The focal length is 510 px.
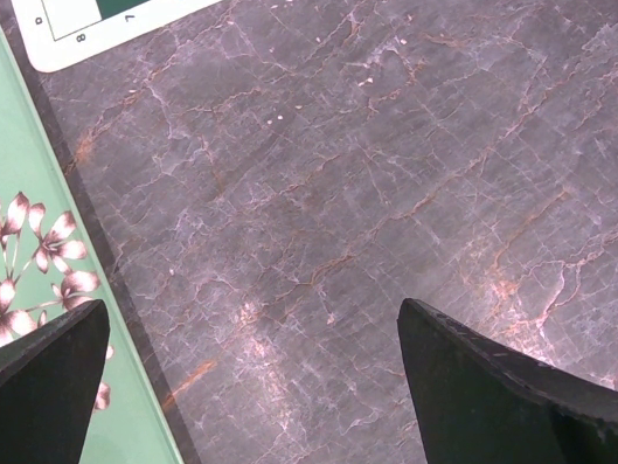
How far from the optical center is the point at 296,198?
0.323 meters

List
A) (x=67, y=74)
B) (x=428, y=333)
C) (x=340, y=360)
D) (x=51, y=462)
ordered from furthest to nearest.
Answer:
(x=67, y=74) → (x=340, y=360) → (x=428, y=333) → (x=51, y=462)

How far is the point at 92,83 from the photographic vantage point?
0.335 m

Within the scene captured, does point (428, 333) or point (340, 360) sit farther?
point (340, 360)

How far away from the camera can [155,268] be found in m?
0.324

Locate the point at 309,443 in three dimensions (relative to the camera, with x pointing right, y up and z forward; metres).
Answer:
(0.000, -0.132, 0.311)

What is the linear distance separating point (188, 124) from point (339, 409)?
0.676 feet

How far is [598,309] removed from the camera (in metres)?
0.310

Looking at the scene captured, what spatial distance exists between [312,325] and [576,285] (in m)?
0.157

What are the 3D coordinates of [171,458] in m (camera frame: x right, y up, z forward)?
(-0.088, -0.145, 0.310)

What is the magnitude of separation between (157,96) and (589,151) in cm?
27.0

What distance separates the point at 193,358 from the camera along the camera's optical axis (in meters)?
0.318

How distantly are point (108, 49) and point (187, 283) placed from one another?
0.169 meters

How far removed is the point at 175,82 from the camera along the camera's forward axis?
1.089 ft

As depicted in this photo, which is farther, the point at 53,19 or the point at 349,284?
the point at 53,19

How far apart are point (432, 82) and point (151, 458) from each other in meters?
0.296

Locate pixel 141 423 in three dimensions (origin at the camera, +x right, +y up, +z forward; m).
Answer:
(-0.108, -0.124, 0.312)

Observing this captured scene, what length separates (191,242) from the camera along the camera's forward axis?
324mm

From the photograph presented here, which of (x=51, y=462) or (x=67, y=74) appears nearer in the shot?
(x=51, y=462)

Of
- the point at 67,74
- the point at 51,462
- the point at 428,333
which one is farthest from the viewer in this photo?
the point at 67,74

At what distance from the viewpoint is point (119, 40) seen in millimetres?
335

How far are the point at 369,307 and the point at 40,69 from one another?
0.902ft

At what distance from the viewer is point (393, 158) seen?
1.056 feet
